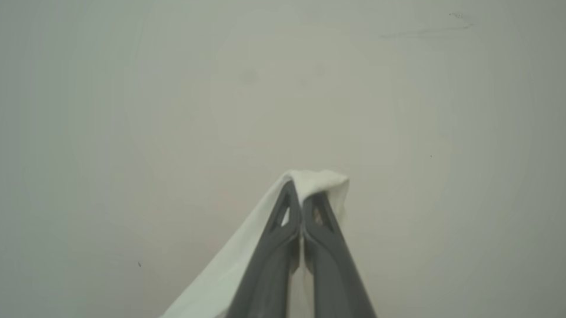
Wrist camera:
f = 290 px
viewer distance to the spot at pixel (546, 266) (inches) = 11
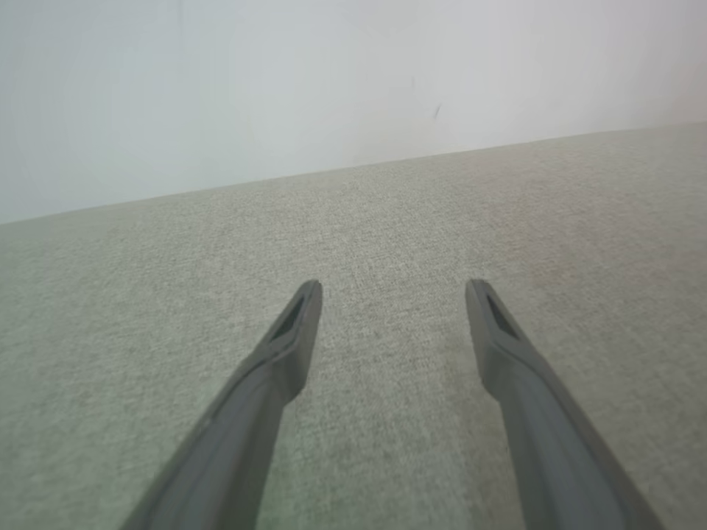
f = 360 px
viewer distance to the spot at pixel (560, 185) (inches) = 8
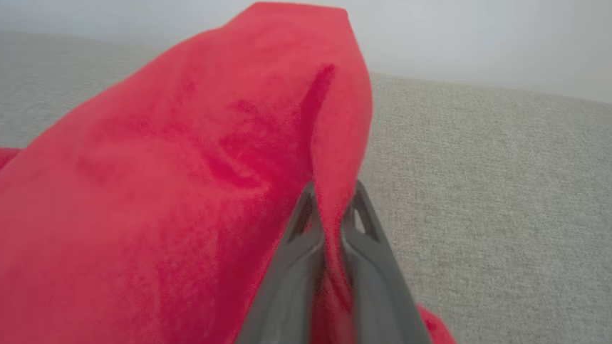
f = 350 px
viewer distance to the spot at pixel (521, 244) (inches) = 6
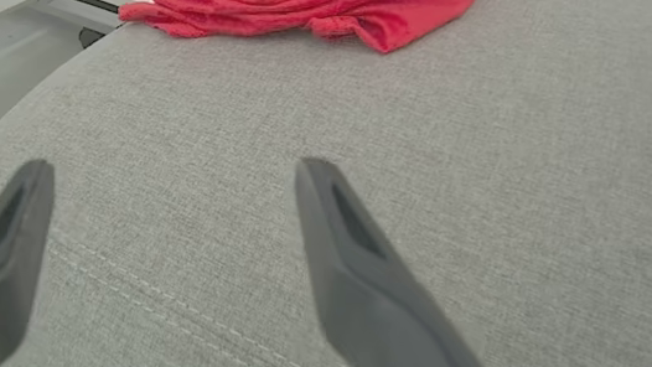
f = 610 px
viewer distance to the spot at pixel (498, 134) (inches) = 12
